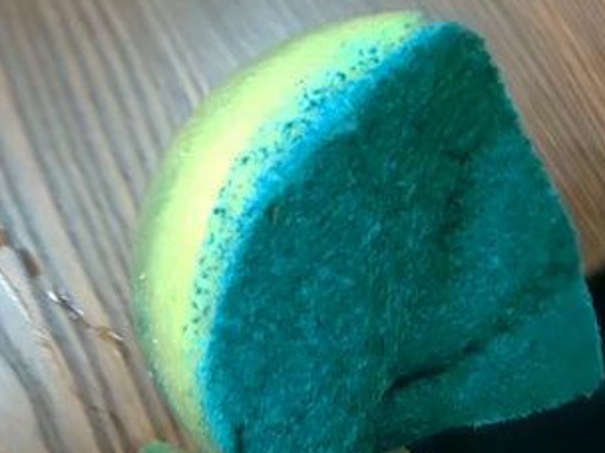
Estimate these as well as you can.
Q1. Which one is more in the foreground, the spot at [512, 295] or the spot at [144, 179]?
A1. the spot at [512, 295]

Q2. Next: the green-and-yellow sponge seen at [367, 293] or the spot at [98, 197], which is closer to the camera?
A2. the green-and-yellow sponge seen at [367, 293]

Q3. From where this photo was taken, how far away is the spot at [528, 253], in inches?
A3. 3.5 inches

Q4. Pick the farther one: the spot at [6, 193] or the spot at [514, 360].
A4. the spot at [6, 193]

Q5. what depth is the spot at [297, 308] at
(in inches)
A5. 2.9 inches

